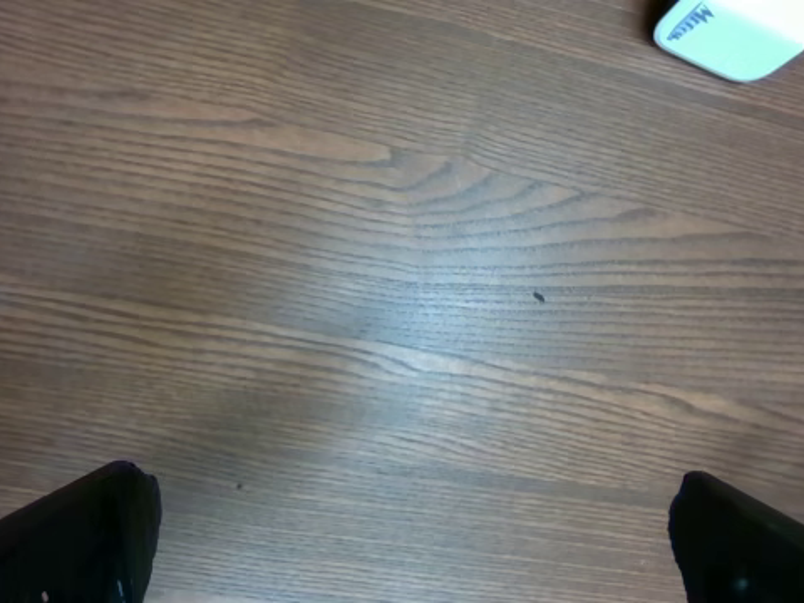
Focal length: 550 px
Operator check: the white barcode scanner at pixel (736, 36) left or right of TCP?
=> The white barcode scanner at pixel (736, 36)? right.
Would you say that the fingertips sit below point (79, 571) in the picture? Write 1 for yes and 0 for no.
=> 0.
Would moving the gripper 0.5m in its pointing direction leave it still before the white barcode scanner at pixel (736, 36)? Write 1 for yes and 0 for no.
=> 0
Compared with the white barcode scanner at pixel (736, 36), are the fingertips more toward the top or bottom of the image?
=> The fingertips are closer to the bottom edge than the white barcode scanner at pixel (736, 36).
